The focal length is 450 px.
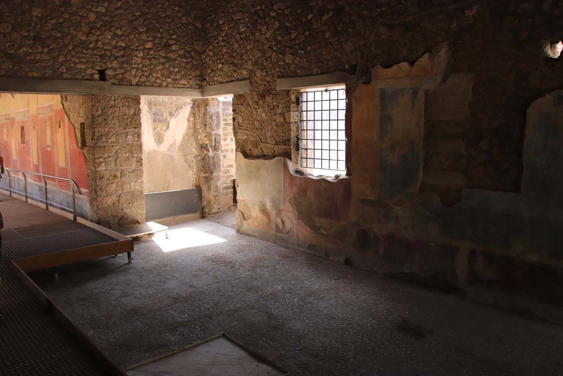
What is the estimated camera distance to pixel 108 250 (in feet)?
18.3

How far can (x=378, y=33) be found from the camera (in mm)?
5043

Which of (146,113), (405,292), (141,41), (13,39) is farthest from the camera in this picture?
(146,113)

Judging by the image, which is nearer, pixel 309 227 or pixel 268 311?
pixel 268 311

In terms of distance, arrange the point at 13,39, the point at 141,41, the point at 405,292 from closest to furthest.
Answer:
the point at 405,292
the point at 13,39
the point at 141,41

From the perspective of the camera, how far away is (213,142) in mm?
8641

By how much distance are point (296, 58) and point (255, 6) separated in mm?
1152

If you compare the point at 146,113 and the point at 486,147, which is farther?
the point at 146,113

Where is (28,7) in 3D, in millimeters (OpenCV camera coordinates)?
(-3344, -2374, 5949)

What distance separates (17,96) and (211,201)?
5328 mm

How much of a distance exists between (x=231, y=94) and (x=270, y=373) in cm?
507

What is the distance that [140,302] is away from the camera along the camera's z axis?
455 cm

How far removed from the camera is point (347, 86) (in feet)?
17.8

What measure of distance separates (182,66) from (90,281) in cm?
391

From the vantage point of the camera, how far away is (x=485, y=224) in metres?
4.35

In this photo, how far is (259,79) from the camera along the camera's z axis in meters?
6.66

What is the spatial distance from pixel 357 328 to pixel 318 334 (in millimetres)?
363

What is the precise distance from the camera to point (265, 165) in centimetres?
672

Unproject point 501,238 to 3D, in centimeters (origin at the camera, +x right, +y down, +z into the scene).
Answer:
(208, 47, 426)

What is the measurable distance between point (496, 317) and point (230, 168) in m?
5.97

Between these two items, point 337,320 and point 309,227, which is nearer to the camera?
point 337,320

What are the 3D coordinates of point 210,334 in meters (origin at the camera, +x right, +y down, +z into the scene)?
(-0.61, 1.25, 3.84)

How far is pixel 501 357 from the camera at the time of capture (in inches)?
135
